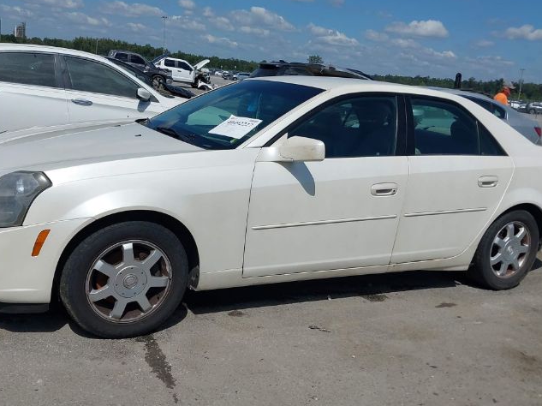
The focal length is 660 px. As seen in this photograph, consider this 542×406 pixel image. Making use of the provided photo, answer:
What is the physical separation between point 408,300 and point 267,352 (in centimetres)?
163

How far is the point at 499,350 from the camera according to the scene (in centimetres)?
441

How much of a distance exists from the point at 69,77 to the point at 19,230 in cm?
512

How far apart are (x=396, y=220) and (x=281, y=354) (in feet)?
4.54

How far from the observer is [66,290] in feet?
12.2

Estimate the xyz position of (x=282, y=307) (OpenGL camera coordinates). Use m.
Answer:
(0.08, -0.75, -4.75)

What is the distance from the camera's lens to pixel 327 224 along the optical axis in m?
4.46

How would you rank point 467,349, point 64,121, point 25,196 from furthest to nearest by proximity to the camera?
point 64,121 > point 467,349 > point 25,196

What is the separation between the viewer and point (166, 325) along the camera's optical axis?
4.22 meters

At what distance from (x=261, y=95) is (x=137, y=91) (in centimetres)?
351

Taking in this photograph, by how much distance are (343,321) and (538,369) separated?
1.25 m

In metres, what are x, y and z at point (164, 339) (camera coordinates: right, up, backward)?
(-0.65, -0.84, -4.02)

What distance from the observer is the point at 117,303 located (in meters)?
3.86

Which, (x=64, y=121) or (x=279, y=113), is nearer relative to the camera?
(x=279, y=113)

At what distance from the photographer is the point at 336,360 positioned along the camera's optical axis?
4.00 meters

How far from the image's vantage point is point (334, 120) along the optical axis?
182 inches

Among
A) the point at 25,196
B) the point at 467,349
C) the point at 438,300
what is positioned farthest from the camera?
the point at 438,300

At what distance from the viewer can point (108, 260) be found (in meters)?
3.81

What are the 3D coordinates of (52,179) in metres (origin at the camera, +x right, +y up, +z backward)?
(-1.22, 0.13, -3.63)

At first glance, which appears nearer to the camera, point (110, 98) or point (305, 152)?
point (305, 152)

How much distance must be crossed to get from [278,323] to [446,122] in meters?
2.14

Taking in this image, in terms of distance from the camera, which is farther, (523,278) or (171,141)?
(523,278)

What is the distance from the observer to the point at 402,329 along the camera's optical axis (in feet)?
15.1
